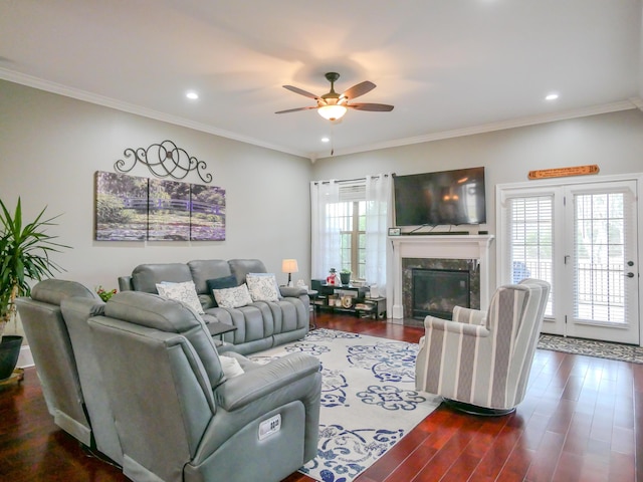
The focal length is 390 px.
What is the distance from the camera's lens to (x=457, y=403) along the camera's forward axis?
313 cm

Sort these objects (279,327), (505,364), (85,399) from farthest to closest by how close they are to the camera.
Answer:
(279,327) > (505,364) > (85,399)

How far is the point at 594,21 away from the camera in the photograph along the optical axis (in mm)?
2963

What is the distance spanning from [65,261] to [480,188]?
539 cm

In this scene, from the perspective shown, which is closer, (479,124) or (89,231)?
(89,231)

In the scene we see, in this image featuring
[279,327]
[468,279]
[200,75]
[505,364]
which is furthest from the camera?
[468,279]

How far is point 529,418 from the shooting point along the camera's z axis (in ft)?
9.49

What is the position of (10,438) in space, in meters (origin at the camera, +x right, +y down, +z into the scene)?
(-2.05, 1.30, 2.57)

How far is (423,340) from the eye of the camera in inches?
124

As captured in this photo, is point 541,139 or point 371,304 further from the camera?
point 371,304

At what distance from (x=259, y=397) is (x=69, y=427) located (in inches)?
60.5

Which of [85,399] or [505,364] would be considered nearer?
[85,399]

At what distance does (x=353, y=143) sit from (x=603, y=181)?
11.8 feet

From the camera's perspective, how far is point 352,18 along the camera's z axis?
9.61ft

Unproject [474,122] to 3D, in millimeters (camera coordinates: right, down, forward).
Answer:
(2153, -1673, 5480)

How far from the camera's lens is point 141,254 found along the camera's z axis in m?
4.90

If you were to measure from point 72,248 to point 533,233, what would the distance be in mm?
5768

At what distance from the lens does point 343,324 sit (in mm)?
6004

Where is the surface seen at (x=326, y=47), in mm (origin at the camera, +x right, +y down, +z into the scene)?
(39, -1667, 3361)

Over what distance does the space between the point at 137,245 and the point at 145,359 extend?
358cm

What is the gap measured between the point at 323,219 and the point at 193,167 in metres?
2.62

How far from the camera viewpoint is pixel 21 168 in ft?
13.0

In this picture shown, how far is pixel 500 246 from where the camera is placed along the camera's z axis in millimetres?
5582
